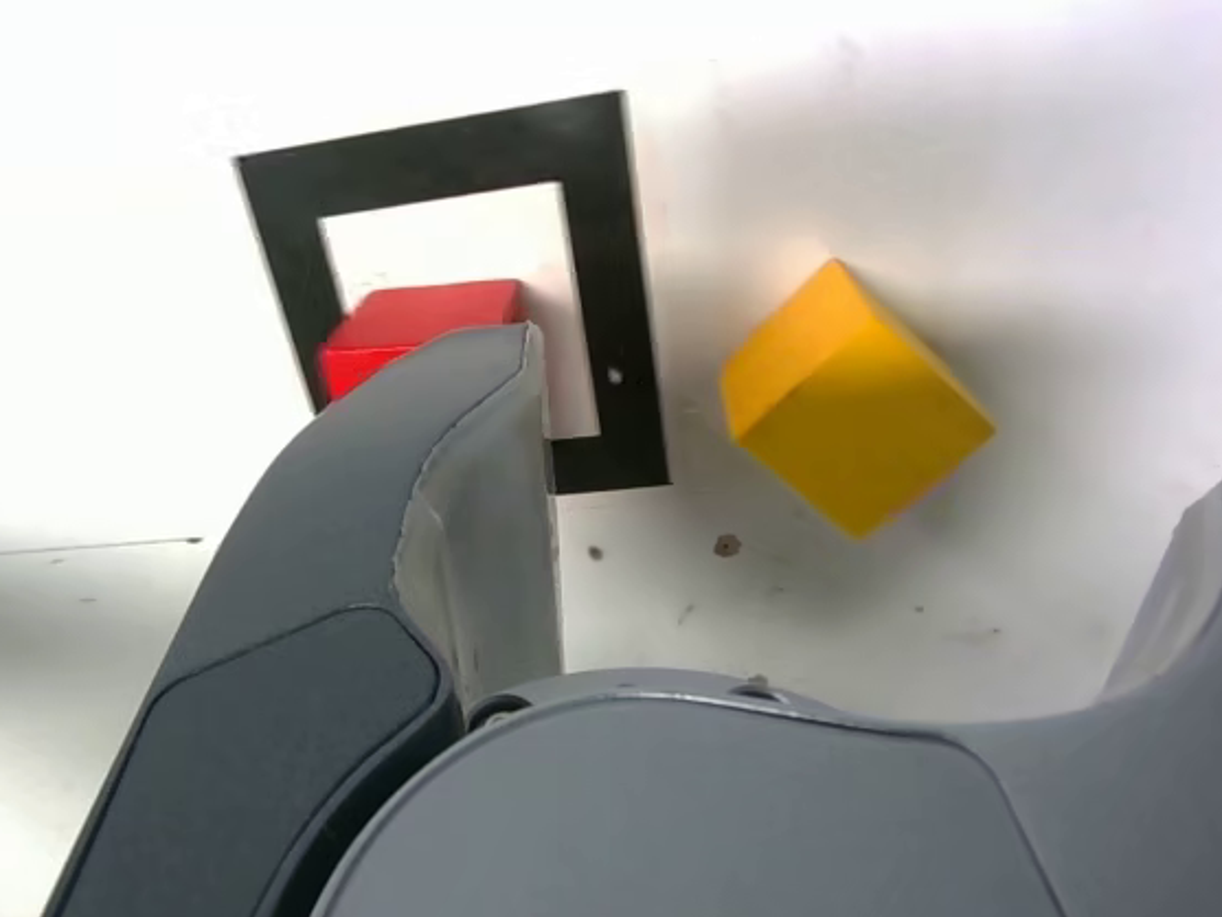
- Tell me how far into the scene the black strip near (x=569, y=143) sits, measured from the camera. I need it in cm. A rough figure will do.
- ~20 centimetres
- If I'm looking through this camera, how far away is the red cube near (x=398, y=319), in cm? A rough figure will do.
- ~20 centimetres
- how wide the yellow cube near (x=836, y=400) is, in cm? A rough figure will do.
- ~5 centimetres
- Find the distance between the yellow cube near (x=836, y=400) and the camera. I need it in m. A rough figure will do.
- ~0.18 metres
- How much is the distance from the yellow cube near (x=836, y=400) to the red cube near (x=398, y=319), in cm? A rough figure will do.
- ~10 centimetres
